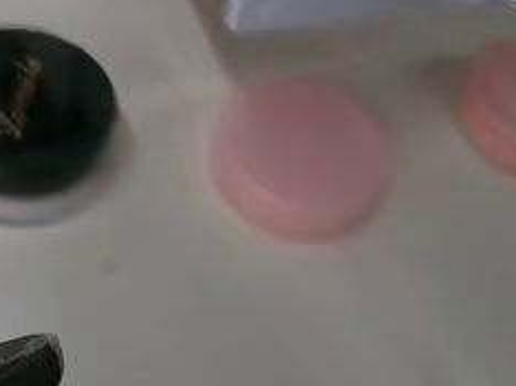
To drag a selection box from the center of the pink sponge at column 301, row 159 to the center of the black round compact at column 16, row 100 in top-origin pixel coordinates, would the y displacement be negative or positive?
negative
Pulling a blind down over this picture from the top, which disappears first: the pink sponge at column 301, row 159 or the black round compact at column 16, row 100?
the black round compact
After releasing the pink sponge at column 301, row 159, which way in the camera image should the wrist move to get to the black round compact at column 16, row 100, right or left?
left
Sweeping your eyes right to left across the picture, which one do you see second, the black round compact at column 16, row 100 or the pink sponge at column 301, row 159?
the black round compact
